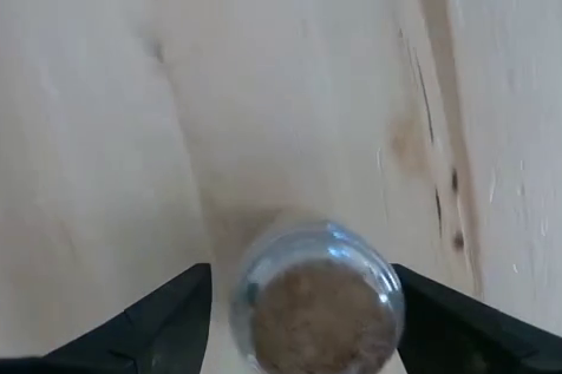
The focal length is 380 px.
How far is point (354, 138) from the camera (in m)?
0.132
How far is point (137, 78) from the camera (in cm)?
13.0
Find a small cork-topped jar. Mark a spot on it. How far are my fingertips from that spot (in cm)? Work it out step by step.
Where the fingertips would meet: at (299, 280), depth ≈ 10.9 cm
Small cork-topped jar: at (318, 307), depth ≈ 8.1 cm
Ahead = object depth - fingertip depth = 8.1 - 10.9 = -2.8 cm
Right of the fingertips ≈ 0.1 cm
Down from the fingertips ≈ 0.1 cm
Straight-line distance = √(ahead² + right² + down²) = √((-2.8)² + 0.1² + 0.1²) = 2.8 cm
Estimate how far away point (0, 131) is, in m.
0.132
